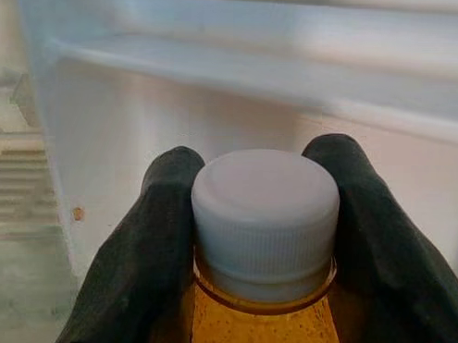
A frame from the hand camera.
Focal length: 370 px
What's the distance to the white cap from the camera position? Reply in plain English.
The white cap lies at roughly 6.5 centimeters from the camera.
More than 5.9 centimeters wide: is that true of the white cap? Answer yes or no.
no
